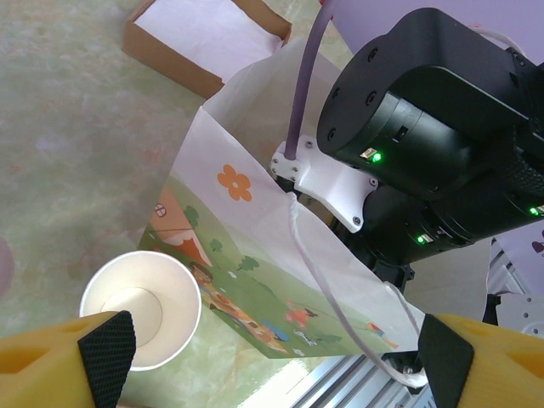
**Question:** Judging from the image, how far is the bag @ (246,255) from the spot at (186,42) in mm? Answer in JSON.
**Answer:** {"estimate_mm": 408}

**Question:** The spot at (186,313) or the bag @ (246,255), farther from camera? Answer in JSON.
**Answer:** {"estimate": "spot at (186,313)"}

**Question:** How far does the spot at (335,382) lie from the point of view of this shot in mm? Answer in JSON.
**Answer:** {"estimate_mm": 436}

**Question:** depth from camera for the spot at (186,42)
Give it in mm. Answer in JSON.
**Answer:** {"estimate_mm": 508}

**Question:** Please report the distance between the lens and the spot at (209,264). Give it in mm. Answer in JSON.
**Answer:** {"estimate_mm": 288}

